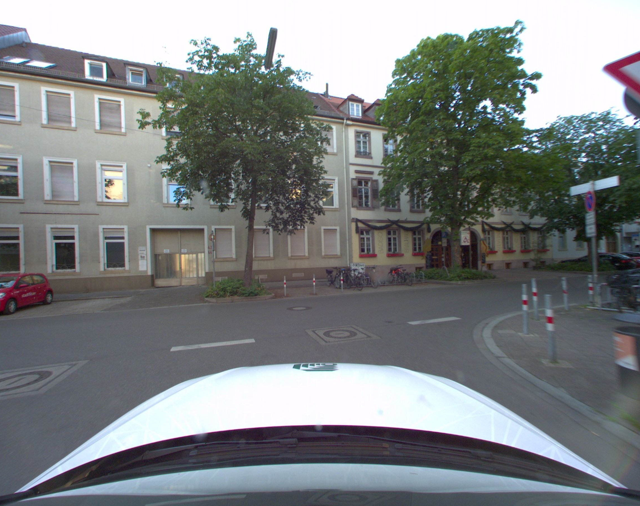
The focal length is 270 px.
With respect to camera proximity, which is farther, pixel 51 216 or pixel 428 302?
pixel 51 216

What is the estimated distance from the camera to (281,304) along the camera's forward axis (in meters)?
9.78

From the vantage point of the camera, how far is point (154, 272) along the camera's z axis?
54.6 feet

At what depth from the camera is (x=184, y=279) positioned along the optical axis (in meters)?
17.2

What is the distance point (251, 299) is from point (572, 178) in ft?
78.3

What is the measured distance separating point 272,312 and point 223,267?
10.5m

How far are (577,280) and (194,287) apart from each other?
22.3 m

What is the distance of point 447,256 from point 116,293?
24.5 metres

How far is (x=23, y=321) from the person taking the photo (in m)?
8.31

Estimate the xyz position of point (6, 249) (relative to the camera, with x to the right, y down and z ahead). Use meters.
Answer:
(-19.22, -0.22, 16.03)

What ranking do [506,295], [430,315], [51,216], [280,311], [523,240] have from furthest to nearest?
[523,240]
[51,216]
[506,295]
[280,311]
[430,315]

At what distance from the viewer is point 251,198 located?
35.8 feet

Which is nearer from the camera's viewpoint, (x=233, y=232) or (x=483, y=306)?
(x=483, y=306)

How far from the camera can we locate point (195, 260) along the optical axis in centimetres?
1745

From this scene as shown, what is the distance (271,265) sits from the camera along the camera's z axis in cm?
1856

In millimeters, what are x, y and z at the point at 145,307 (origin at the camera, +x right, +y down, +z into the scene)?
(-6931, 2124, 10461)

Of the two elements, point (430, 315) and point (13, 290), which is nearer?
point (430, 315)

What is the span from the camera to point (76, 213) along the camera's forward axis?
14.9 metres

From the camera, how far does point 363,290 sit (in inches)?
544

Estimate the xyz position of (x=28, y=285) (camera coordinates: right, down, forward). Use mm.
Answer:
(-11593, 1265, 10399)

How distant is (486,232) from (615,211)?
26.1 ft

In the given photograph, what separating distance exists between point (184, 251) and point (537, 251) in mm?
31977

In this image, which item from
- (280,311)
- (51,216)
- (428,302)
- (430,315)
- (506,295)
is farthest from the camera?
(51,216)
